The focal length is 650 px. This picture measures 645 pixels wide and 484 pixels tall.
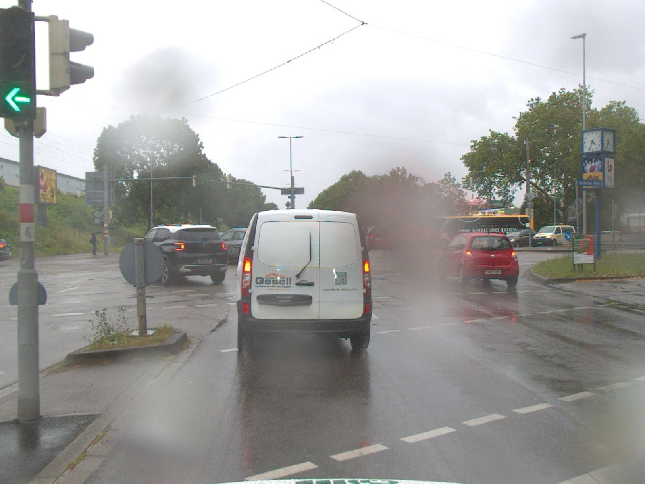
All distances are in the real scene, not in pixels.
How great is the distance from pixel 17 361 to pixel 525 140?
74.7m

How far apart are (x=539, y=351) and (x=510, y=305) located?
381 inches

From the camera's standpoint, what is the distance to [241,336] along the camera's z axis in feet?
25.3

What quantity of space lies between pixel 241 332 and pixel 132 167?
2298 inches

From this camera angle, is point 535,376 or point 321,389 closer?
point 535,376

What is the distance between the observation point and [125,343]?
26.1 feet

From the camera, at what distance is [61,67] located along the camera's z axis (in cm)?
526

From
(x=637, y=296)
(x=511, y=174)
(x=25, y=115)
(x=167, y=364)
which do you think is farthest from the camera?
(x=511, y=174)

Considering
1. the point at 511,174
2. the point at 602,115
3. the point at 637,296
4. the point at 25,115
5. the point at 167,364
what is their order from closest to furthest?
1. the point at 25,115
2. the point at 167,364
3. the point at 637,296
4. the point at 602,115
5. the point at 511,174

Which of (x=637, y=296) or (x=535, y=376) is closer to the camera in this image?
(x=535, y=376)

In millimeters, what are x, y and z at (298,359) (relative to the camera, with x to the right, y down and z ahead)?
(-290, 1336, 7781)

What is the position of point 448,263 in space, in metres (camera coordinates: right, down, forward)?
(3.88, 0.64, 20.19)

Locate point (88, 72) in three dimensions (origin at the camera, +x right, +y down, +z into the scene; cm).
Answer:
(-194, -134, 536)

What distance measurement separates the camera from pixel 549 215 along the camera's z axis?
7626 centimetres

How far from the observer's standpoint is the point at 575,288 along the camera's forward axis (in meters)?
18.0

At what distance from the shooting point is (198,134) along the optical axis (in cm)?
6631

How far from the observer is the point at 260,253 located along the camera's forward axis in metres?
7.77

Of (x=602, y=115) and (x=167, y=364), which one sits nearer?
(x=167, y=364)

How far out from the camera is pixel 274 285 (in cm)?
776

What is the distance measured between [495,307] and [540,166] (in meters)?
61.8

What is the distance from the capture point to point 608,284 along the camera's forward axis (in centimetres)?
1819

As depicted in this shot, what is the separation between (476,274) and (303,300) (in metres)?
11.0

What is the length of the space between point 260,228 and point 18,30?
3534 millimetres
